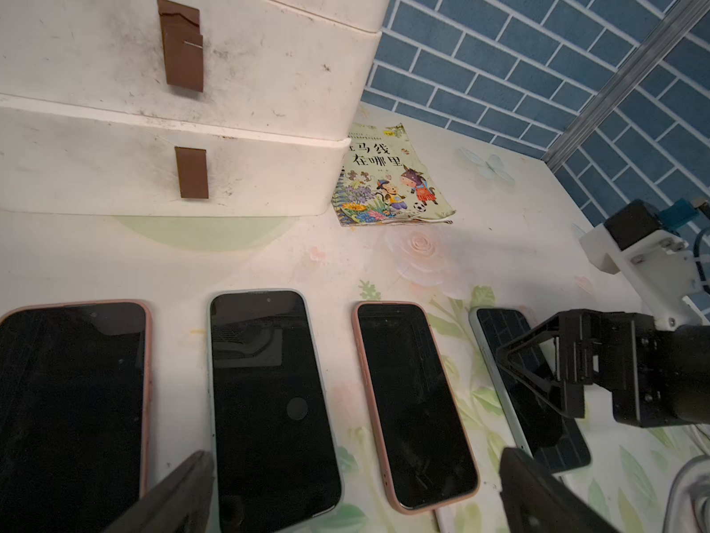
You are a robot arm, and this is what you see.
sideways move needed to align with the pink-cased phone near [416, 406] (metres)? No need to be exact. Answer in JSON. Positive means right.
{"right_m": 0.05}

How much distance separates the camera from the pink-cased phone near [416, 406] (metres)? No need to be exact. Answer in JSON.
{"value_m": 0.23}

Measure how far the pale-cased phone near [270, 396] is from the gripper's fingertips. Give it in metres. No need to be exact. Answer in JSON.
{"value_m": 0.12}

